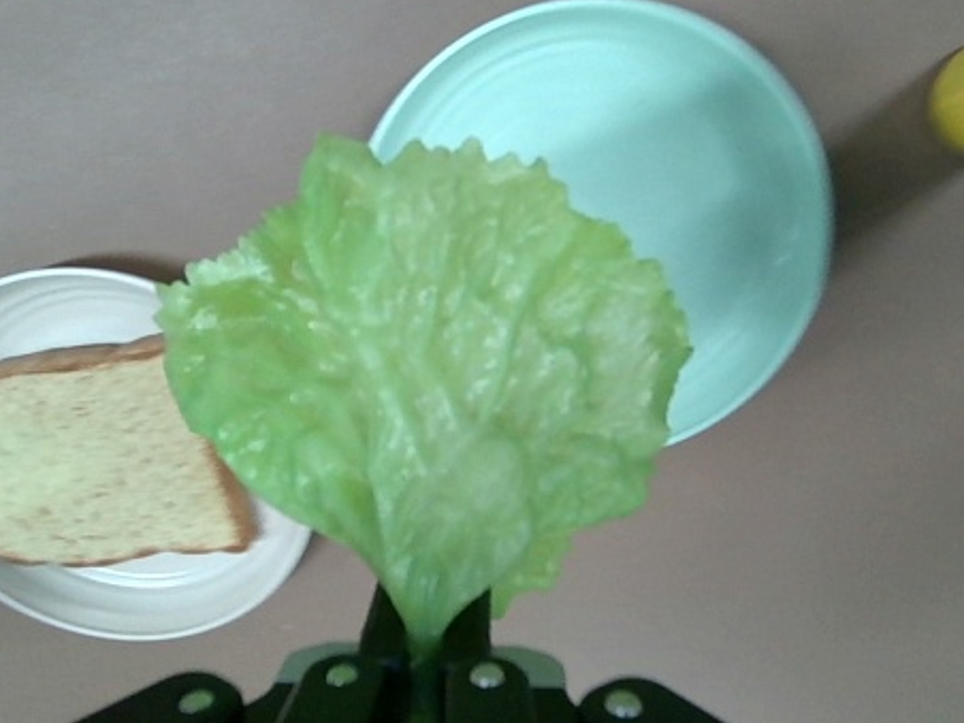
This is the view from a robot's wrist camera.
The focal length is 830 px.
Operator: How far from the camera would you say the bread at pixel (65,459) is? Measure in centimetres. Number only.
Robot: 38.4
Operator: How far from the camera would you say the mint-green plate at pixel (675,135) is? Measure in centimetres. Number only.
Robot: 34.8
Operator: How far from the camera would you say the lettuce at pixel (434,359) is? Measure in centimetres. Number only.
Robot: 14.3
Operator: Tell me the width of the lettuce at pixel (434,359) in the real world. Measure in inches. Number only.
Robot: 2.9
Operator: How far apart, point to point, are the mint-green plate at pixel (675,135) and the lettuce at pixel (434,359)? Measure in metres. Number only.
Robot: 0.238
